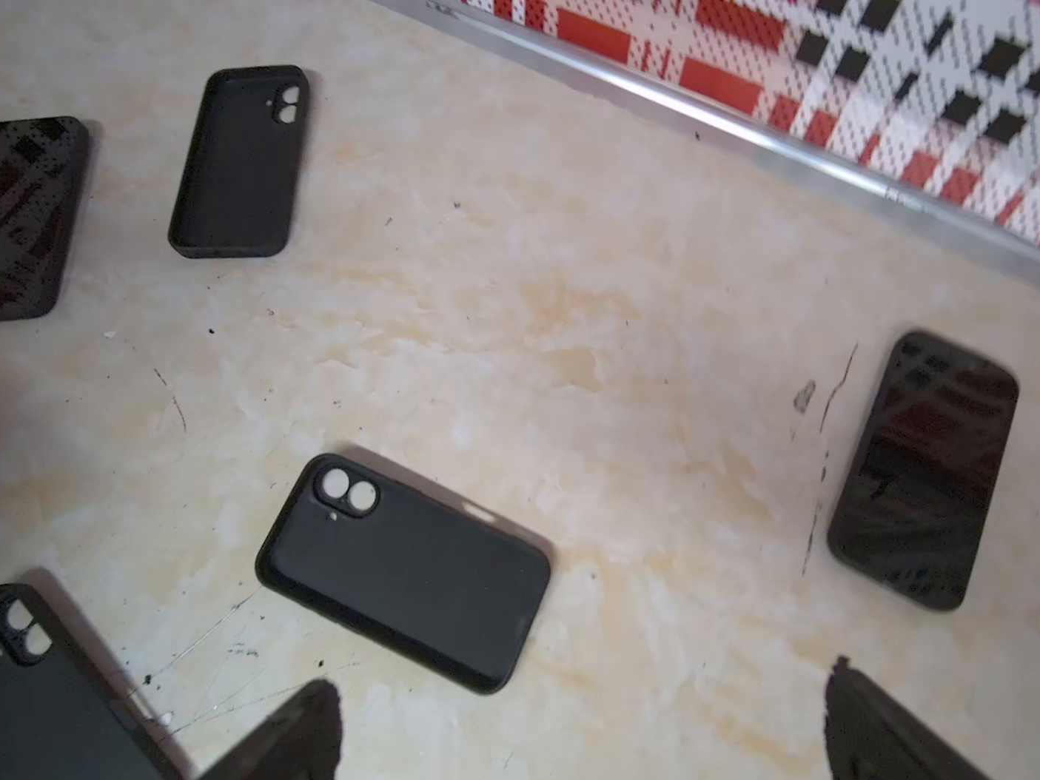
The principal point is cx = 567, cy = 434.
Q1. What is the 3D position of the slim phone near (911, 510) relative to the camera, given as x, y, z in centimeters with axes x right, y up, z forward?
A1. (18.4, -4.1, 28.0)

